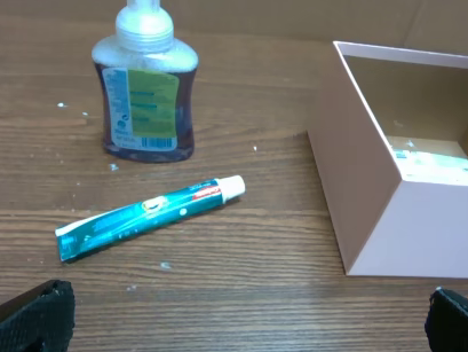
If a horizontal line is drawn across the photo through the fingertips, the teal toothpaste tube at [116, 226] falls above it.
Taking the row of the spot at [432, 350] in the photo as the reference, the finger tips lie above it.
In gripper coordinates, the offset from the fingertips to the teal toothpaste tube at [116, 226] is 9.6 cm to the left, 8.3 cm down and 15.3 cm forward.
